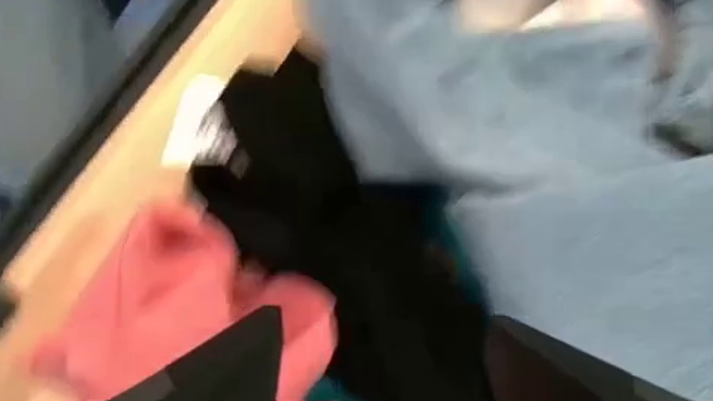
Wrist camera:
If the camera swivels sideways, in which direction, right or left, is the light grey-blue garment located at (652, 262) lost before it is ever centred? Answer: left
Which way should the wrist camera pan, left or right, to push the light grey-blue garment located at (652, 262) out of the image soonest? Answer: left
